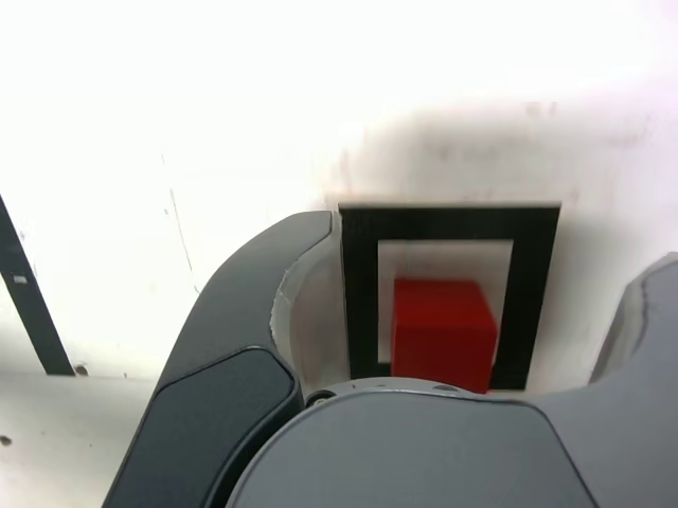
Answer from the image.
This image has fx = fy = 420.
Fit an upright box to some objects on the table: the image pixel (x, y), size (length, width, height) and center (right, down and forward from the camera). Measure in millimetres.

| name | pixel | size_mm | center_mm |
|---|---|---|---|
| red cube | [445, 331] | [41, 32, 41] | [44, 33, 187] |

